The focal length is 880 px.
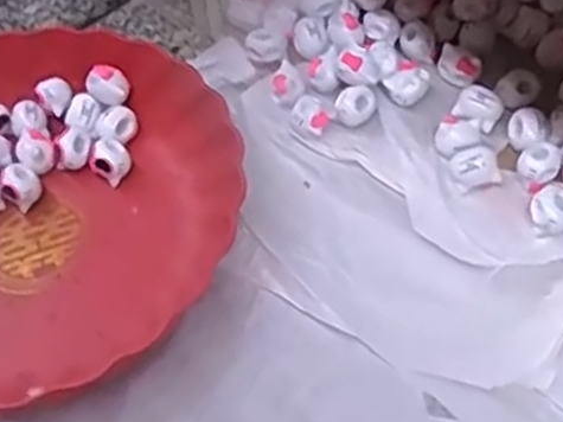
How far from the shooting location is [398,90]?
1.688 ft

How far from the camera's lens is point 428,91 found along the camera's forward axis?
531 millimetres

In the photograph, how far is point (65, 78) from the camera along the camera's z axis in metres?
0.550

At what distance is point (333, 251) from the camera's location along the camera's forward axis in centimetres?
48.2

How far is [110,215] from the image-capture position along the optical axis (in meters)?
0.515

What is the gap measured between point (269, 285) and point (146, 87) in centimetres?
16.0

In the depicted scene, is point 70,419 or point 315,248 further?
point 315,248

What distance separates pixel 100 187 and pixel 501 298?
0.240 m

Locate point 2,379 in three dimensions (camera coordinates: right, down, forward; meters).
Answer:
(-0.144, 0.087, 0.456)

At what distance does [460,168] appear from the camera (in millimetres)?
481

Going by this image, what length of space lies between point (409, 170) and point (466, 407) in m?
0.133

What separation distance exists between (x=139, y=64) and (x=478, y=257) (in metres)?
0.238

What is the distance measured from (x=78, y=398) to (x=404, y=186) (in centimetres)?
20.5

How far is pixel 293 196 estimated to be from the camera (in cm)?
50.8

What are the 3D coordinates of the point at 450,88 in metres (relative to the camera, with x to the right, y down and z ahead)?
(0.101, -0.073, 0.525)

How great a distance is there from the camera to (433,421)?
426 mm

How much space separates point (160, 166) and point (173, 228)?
4.6 cm

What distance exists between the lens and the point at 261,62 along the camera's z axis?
549 millimetres

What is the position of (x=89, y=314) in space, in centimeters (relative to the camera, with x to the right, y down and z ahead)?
(-10.5, 5.6, 48.0)
